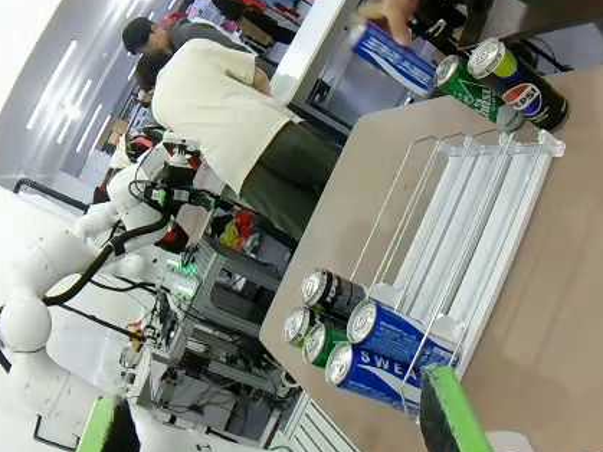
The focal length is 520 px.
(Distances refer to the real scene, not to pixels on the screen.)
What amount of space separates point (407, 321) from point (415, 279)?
182mm

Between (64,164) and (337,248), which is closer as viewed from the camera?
(337,248)

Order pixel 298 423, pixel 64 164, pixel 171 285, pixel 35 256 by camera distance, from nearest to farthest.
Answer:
pixel 35 256
pixel 298 423
pixel 171 285
pixel 64 164

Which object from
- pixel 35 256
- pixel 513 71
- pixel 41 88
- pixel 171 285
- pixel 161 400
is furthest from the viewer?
pixel 41 88

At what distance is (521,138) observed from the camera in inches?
26.29

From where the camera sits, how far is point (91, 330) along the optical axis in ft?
10.82

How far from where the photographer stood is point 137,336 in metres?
3.01

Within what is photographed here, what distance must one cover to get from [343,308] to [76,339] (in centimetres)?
306.2

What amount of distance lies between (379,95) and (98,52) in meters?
3.56

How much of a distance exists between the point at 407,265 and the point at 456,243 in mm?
108

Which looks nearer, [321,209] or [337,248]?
[337,248]

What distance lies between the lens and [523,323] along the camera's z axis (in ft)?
1.74

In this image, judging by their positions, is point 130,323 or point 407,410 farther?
point 130,323

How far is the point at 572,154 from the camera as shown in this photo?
0.57 metres

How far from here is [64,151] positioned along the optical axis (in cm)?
562.0

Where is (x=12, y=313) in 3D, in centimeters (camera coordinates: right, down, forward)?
(-54.6, 15.8, 87.4)

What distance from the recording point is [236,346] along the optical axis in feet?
10.24

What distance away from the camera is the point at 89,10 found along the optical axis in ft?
15.50

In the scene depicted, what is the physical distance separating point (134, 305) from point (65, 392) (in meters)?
2.75

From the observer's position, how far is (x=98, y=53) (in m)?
5.38

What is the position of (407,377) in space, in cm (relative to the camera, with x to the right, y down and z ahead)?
(11.7, 16.7, 55.2)

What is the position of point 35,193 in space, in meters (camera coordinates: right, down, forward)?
(-2.664, -0.346, 4.780)

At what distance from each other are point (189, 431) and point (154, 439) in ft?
0.30
